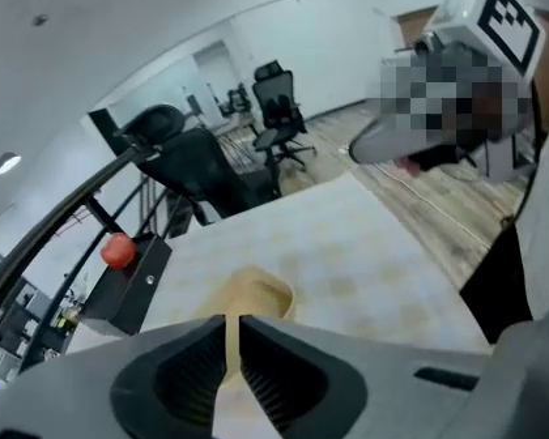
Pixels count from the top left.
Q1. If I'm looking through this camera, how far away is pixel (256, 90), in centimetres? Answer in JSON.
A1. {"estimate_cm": 213.9}

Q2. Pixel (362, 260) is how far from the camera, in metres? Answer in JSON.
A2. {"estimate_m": 0.305}

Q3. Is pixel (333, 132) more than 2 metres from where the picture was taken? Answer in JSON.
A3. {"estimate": true}

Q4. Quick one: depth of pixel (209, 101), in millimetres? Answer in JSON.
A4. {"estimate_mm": 3588}

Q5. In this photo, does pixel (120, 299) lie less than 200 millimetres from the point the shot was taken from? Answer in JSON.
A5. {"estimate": false}

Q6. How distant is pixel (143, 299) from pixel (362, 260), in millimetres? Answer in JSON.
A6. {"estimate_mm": 421}

